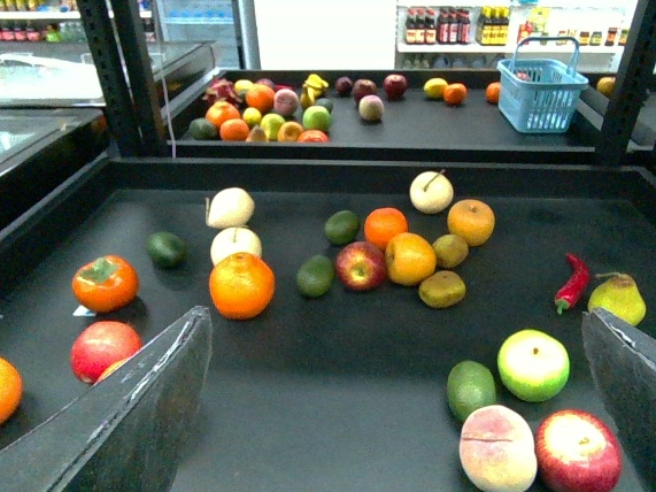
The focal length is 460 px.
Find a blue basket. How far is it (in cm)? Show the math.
Pixel: (542, 92)
Edge pixels: (501, 85), (588, 85)
Size in the image = 588 - 501 = 87 px
True size ≈ 27.0 cm
Distance = focal length × true size / size in the image = 460 × 27.0 / 87 = 142.8 cm
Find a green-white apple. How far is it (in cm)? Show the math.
Pixel: (533, 363)
Edge pixels: (508, 390), (557, 340)
Size in the image = √((557 - 508)² + (390 - 340)²) = 70 px
True size ≈ 8.6 cm
Distance = focal length × true size / size in the image = 460 × 8.6 / 70 = 56.5 cm
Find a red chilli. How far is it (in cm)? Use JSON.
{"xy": [571, 282], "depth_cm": 72.9}
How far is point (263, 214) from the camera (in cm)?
94.8
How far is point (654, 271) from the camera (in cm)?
78.0
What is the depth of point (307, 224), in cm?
91.1
